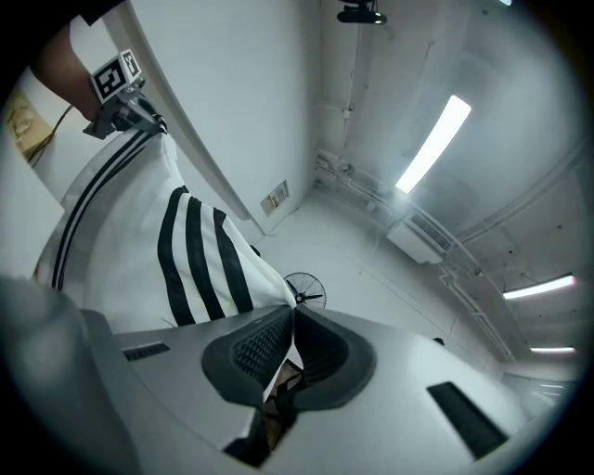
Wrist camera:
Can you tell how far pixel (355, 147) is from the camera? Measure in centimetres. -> 198.8 centimetres from the camera.
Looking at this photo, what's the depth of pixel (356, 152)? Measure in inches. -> 80.8 inches or so.
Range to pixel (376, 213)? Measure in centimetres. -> Its depth is about 273.6 centimetres.
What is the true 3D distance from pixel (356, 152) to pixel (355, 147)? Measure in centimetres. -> About 8.7 centimetres, straight-line.
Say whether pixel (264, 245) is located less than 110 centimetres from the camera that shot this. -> no
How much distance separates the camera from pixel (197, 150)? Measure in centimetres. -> Pixel (197, 150) sits about 105.7 centimetres away.
